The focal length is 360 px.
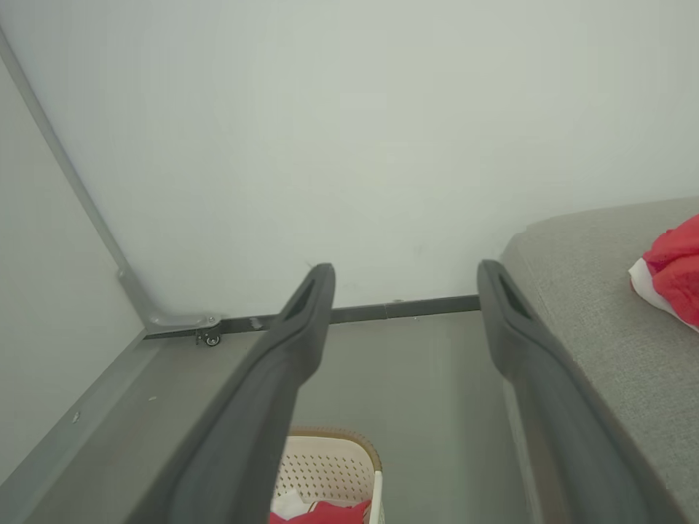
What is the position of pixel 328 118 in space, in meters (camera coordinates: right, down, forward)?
(-0.042, -0.290, 0.737)

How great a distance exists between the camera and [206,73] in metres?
0.742

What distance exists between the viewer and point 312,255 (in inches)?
35.72

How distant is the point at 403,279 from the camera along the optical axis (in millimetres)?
900

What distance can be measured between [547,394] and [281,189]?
818 mm

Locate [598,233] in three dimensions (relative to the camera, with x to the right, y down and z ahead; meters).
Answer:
(0.305, -0.034, 0.415)

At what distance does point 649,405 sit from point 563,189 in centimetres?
58.7

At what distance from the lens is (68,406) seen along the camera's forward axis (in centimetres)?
81.8

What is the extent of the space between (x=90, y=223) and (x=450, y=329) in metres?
0.920

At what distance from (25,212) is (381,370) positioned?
2.703 feet

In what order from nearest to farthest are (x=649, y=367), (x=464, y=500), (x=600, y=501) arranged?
(x=600, y=501), (x=649, y=367), (x=464, y=500)

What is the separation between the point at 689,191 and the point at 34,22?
137.1cm

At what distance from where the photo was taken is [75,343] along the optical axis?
0.858 metres

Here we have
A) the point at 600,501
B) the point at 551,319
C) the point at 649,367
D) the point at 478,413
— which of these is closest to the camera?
the point at 600,501

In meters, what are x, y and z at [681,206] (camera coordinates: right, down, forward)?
(0.426, -0.072, 0.419)

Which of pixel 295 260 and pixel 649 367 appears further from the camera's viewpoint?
pixel 295 260

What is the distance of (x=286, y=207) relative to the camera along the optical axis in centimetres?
85.8

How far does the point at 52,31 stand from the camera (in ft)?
2.496

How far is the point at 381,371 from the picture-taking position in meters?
0.809

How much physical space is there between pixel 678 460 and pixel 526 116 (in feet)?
2.031

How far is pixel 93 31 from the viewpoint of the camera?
0.745 meters

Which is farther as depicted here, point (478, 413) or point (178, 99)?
point (178, 99)

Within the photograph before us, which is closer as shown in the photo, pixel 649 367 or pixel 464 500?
pixel 649 367
